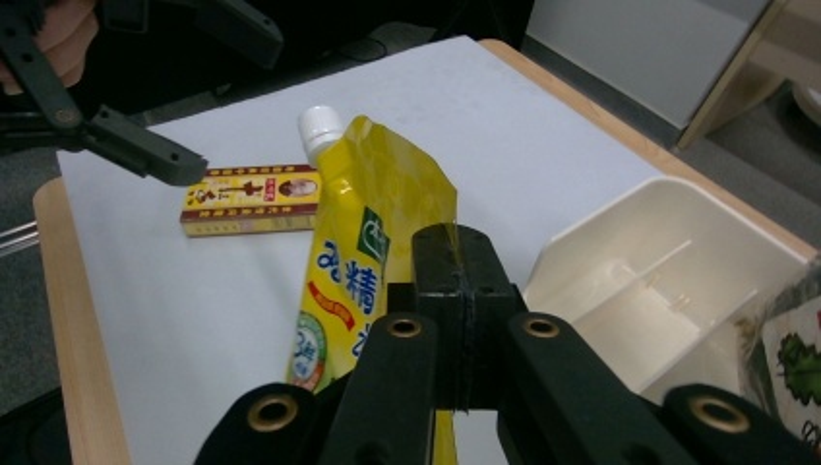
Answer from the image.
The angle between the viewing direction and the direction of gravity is 38°.
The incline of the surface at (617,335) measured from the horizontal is 1°.
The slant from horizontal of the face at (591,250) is 85°.
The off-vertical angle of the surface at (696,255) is 8°.
